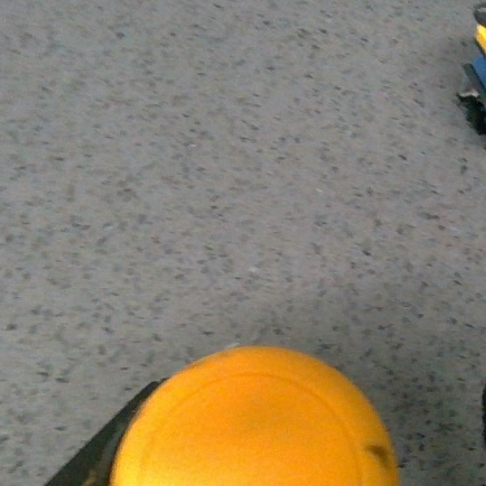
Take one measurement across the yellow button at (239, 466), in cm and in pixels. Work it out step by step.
Real size ≈ 3.8 cm
Edges: (114, 466), (396, 466)
Size in pixels = 396 - 114 = 282 px
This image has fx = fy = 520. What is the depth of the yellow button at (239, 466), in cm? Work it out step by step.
Distance = focal length * real size / size in pixels = 520 * 3.8 / 282 = 7.0 cm
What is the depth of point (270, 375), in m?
0.072
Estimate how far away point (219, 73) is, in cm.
20.8
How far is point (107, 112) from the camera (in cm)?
20.4
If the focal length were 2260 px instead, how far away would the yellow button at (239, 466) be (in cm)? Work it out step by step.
Distance = focal length * real size / size in pixels = 2260 * 3.8 / 282 = 30.5 cm
